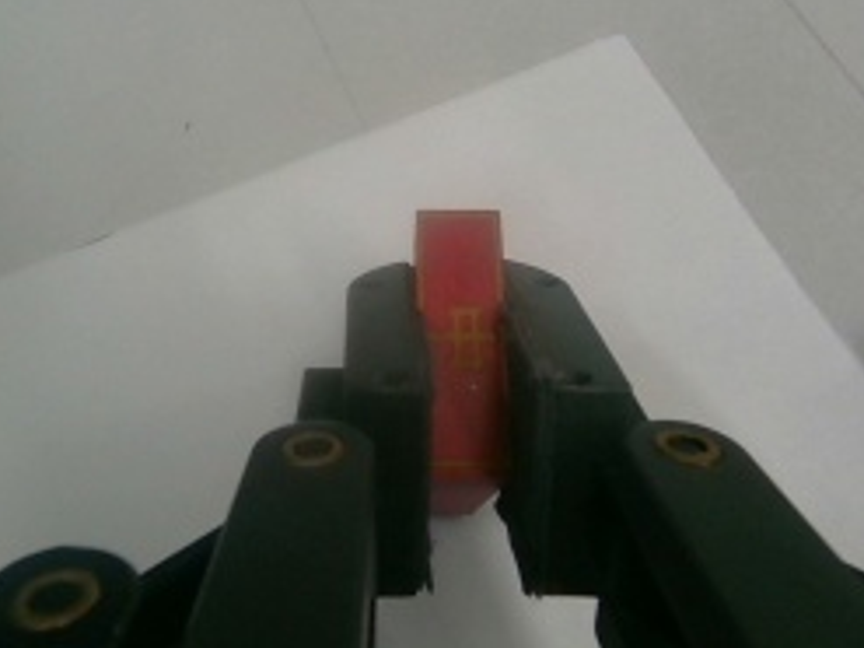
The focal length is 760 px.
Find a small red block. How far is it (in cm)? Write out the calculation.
Pixel: (459, 327)
Endpoints: (458, 210), (466, 508)
Size in pixels = √((466 - 458)² + (508 - 210)²) = 298 px
Physical size ≈ 3.9 cm
Distance = focal length × physical size / size in pixels = 760 × 3.9 / 298 = 9.9 cm
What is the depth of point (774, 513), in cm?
6.2
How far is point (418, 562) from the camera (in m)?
0.08
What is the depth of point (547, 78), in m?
0.15
